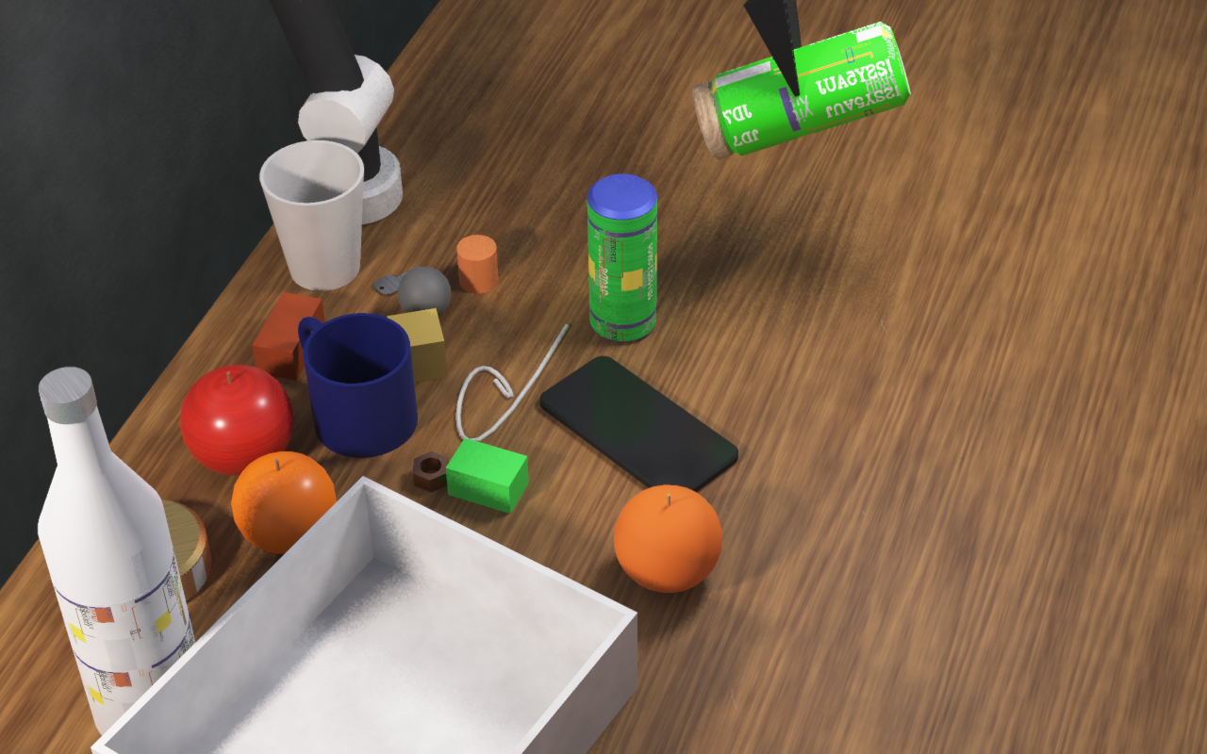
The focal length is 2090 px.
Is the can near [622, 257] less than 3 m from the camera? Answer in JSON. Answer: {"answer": true}
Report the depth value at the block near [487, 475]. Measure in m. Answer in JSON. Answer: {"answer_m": 1.52}
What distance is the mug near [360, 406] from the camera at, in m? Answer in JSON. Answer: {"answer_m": 1.53}
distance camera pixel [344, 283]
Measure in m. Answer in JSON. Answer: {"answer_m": 1.71}
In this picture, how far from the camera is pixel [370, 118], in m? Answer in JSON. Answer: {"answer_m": 1.70}
